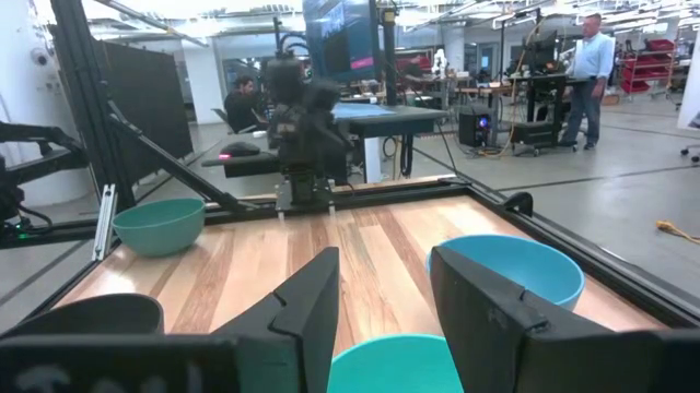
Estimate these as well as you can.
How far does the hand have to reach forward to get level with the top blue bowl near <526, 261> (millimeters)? 262 mm.
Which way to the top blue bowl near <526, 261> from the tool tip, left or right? Right.
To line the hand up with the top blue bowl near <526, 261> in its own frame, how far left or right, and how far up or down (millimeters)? 192 mm right / 157 mm down.
